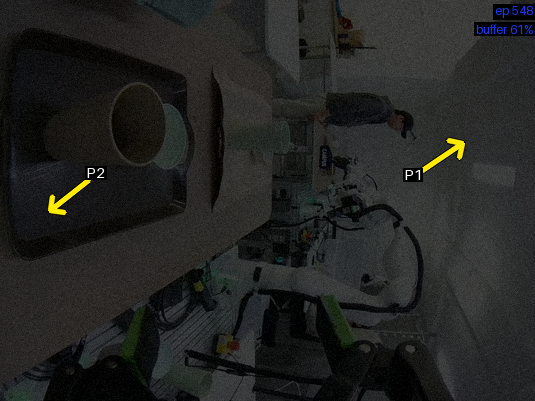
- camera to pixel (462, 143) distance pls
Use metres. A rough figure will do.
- Around 3.4 m
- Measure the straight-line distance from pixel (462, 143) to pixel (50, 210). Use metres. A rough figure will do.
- Around 4.4 m
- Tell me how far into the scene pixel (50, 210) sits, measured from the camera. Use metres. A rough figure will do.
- Around 0.3 m
